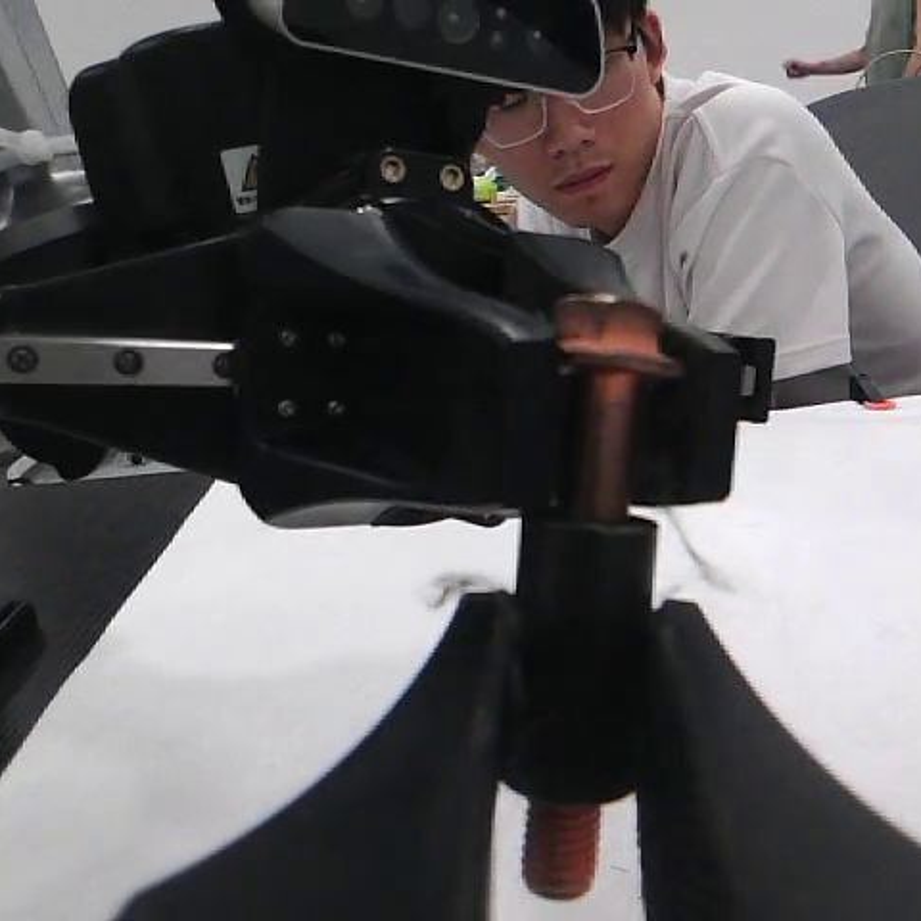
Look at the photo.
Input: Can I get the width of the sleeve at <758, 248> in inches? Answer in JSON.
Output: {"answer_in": 4.9}
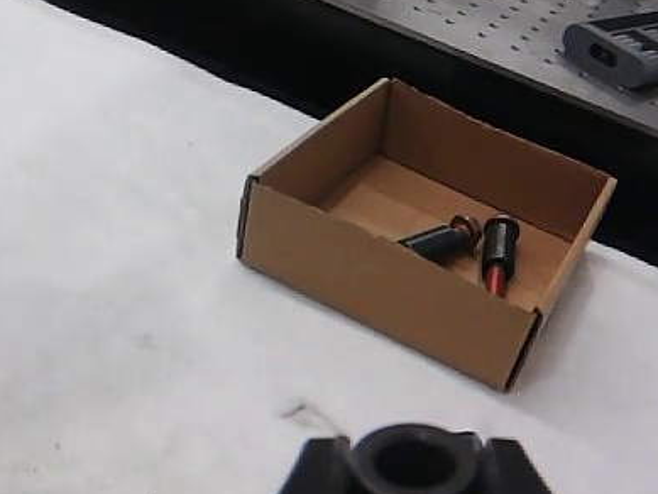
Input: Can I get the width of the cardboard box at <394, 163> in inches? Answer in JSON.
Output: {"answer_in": 6.0}
